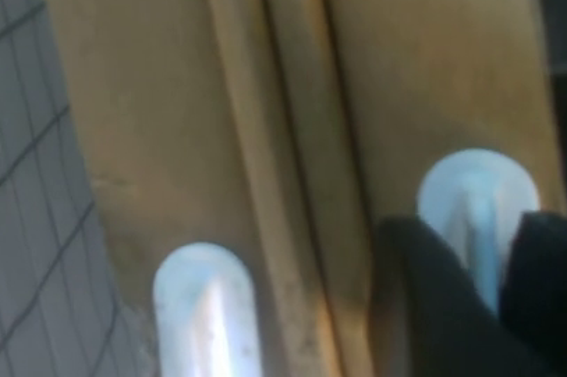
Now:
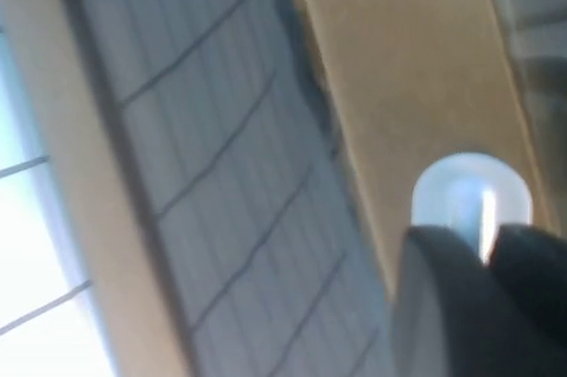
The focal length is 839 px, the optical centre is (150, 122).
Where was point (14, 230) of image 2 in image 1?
out of view
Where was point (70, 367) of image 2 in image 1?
out of view
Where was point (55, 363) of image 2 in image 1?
out of view
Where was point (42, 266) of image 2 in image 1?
out of view
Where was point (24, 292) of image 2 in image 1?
out of view
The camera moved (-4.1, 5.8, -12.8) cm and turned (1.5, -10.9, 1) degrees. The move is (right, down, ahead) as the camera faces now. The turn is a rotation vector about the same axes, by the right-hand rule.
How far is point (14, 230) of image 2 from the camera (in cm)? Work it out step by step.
Same point in image 1: out of view, so can't triangulate
Depth ≈ 29.5 cm
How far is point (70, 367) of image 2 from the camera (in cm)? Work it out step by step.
Same point in image 1: out of view, so can't triangulate
Depth ≈ 30.2 cm
